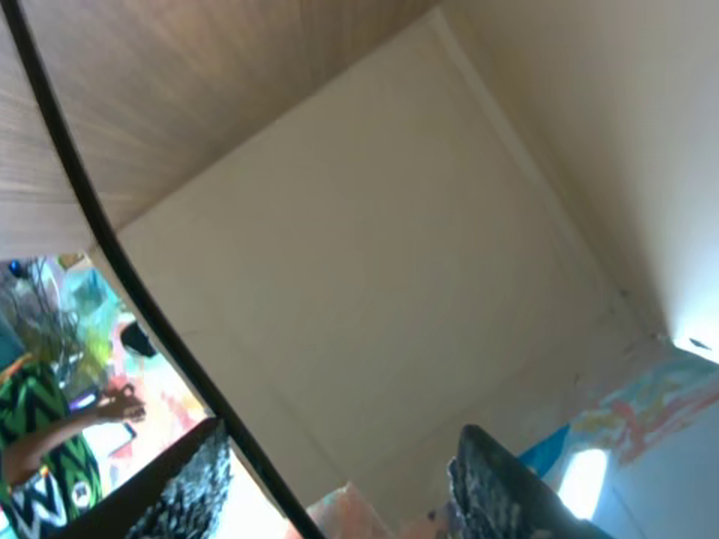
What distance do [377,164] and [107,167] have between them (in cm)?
44.5

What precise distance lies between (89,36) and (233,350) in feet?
2.101

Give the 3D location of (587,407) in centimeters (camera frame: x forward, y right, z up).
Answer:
(92.9, 43.4, -26.3)

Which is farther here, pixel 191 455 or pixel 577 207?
pixel 577 207

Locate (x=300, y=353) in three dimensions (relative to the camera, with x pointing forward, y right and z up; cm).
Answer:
(91.9, -11.1, -15.9)

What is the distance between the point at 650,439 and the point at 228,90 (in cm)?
256.3

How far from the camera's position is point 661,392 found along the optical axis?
2.367 meters

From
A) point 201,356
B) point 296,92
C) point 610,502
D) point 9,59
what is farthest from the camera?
point 610,502

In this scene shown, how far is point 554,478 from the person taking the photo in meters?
2.367

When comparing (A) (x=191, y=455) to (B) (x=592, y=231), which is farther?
(B) (x=592, y=231)

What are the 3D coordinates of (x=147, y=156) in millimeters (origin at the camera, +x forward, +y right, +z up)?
(664, -292, 155)

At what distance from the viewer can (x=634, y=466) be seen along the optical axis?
2.355m

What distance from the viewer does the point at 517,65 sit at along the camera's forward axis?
2.444 feet

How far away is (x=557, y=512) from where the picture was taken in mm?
61

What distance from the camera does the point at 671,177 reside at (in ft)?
1.930

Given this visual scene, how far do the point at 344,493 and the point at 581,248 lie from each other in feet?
2.126

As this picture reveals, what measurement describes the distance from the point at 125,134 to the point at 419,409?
0.684 meters

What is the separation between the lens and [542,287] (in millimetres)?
899

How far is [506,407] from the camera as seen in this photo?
3.056 ft

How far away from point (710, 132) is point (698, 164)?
50 mm

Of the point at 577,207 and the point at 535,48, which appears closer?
the point at 535,48

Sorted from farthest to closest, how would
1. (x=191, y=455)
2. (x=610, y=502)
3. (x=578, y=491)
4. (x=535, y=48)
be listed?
(x=610, y=502)
(x=578, y=491)
(x=535, y=48)
(x=191, y=455)

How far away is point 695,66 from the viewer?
1.504ft
